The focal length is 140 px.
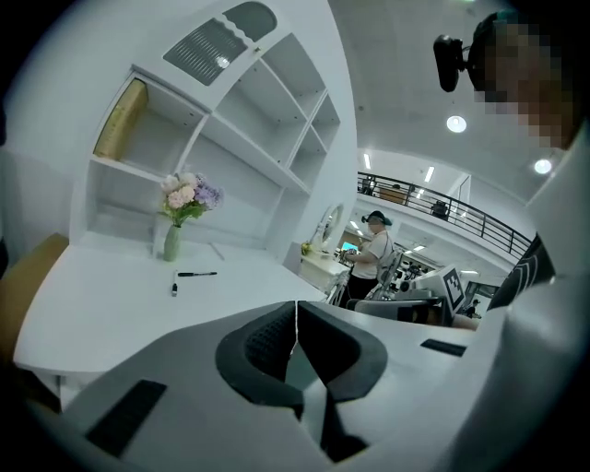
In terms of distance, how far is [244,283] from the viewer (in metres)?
0.519

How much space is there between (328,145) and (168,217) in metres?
1.037

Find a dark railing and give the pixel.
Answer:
(443, 207)

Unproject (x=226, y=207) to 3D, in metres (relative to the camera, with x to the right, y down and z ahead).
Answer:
(-0.400, -0.160, 0.766)

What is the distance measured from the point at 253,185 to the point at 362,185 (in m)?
5.302

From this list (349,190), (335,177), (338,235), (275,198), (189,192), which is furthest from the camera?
(338,235)

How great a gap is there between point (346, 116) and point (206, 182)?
1804mm

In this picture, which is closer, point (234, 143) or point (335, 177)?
point (234, 143)

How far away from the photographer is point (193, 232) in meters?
0.638

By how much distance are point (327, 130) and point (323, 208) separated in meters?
0.919

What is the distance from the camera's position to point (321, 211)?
166.9 centimetres

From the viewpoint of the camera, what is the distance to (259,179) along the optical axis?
0.868m

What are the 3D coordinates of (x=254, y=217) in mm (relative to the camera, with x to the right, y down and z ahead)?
(-277, -126, 956)

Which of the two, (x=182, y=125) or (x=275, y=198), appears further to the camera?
(x=275, y=198)

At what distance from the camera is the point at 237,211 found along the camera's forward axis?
2.735 feet

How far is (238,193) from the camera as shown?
0.790 metres

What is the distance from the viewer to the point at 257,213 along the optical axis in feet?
3.158

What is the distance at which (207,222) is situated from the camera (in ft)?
2.319
